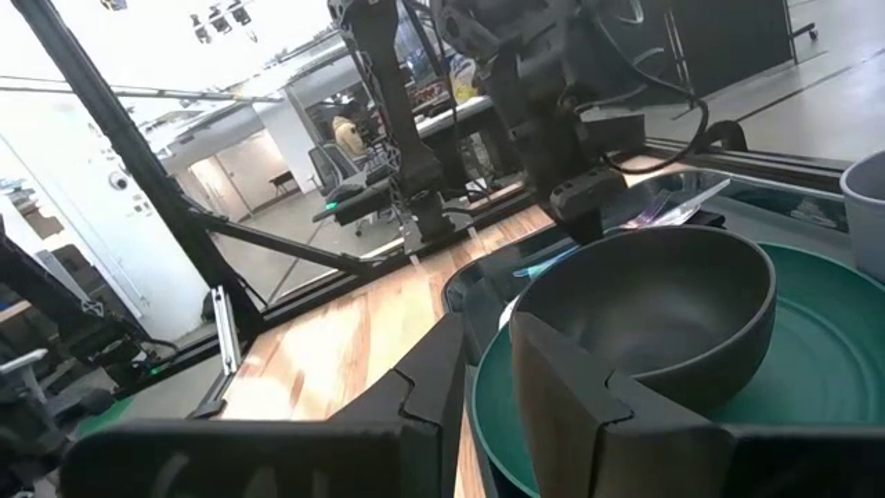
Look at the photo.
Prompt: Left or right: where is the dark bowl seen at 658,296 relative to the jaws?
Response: Right, that's it.

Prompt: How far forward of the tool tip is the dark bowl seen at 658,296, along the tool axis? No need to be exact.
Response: The dark bowl seen at 658,296 is 8 in ahead.

